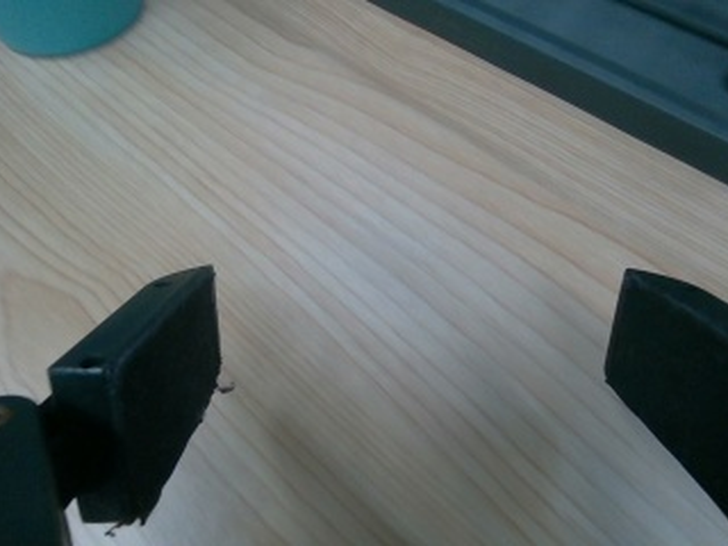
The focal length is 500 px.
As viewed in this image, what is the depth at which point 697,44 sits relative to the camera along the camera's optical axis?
0.15 metres

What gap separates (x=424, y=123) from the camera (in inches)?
6.64

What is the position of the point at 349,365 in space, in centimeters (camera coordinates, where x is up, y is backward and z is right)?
(-2.3, -12.5, -0.4)

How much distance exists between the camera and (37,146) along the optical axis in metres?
0.17

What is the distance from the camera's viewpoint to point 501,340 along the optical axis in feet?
0.42

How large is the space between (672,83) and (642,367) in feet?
0.37

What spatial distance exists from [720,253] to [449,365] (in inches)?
3.33

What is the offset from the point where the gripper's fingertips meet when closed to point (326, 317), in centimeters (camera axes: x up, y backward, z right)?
(-0.5, -2.0, -1.9)

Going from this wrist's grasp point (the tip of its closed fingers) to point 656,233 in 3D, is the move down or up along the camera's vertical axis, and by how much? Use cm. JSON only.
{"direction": "up", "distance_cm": 1.8}

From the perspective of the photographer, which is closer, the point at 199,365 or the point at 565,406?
the point at 199,365

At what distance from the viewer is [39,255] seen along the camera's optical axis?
5.66 inches

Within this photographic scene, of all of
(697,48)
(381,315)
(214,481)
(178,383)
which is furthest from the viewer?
(697,48)

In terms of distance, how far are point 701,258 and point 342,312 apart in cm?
10.2

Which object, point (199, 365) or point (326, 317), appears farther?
point (326, 317)

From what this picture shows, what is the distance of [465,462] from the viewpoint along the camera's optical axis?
0.11 meters

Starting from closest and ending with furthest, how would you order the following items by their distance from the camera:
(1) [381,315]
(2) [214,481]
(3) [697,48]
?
(2) [214,481], (1) [381,315], (3) [697,48]

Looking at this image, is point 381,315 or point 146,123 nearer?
point 381,315

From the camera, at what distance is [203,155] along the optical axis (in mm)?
163

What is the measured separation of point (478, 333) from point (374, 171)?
6.2cm

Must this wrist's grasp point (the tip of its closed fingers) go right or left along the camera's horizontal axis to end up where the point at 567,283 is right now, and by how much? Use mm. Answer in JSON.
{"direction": "right", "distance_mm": 47}

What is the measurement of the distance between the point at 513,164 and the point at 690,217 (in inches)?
2.10

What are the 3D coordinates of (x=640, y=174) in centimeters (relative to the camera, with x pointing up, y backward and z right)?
(3.1, -15.4, 8.6)

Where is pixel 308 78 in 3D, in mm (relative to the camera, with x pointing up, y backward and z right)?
(72, -183, -21)

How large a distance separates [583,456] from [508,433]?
17 millimetres

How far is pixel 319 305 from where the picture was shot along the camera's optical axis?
13.4 centimetres

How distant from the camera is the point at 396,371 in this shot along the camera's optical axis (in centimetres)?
12.4

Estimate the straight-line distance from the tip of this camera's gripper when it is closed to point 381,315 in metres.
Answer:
0.02
